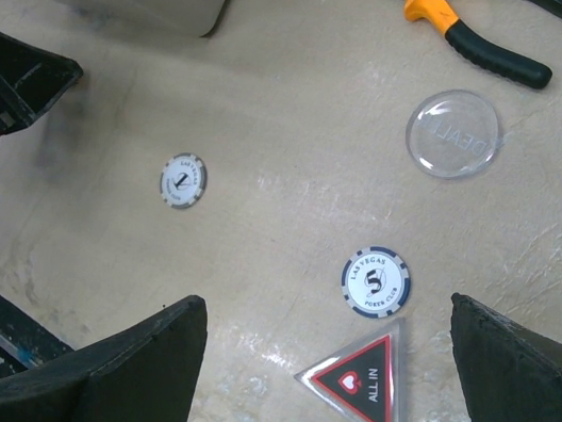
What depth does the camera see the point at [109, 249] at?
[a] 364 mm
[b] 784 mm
[a]
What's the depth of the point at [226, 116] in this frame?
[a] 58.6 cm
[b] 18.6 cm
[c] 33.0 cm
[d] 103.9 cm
[c]
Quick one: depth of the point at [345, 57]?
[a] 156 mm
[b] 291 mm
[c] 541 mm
[b]
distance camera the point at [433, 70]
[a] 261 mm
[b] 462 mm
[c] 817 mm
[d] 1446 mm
[a]
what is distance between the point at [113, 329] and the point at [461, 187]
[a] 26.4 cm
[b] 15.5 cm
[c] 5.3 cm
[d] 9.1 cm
[a]
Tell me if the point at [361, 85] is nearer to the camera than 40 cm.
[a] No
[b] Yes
[b]
